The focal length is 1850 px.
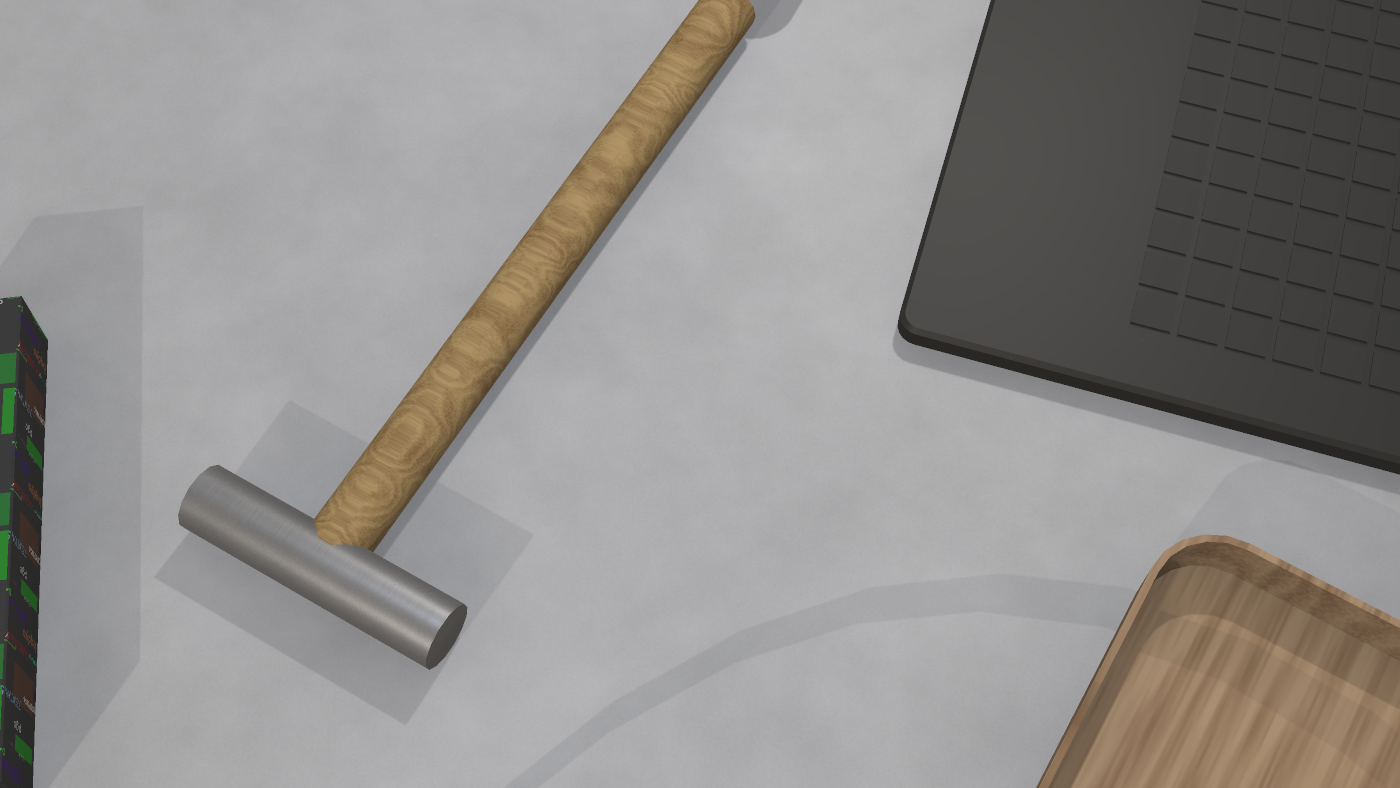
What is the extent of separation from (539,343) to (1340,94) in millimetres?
358

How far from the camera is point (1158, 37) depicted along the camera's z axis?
31.68 inches

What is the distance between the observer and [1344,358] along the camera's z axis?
0.730m

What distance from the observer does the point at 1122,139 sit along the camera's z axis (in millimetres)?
779

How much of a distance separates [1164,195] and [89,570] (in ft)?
1.483

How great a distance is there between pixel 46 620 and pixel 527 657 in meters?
0.179

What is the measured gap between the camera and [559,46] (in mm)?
812

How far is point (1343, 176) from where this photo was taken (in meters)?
0.771

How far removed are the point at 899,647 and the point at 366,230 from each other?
27.8cm

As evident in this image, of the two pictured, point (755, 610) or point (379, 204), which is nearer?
point (755, 610)

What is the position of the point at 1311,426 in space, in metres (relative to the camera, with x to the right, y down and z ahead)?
(0.237, 0.013, 0.717)

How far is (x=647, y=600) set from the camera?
0.692m

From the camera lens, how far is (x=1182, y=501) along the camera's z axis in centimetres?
71.4

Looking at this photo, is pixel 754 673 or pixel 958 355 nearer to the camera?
pixel 754 673

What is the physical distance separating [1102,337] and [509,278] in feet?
0.774

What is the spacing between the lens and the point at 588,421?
72.6 centimetres

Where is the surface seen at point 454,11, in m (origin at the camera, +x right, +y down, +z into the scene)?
(-0.109, -0.170, 0.820)

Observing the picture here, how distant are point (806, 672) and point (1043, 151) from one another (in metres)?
0.249

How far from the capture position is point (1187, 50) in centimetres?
80.2

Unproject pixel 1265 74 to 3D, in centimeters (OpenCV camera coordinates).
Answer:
(24.3, -13.7, 79.5)

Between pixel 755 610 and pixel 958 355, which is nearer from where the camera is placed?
pixel 755 610
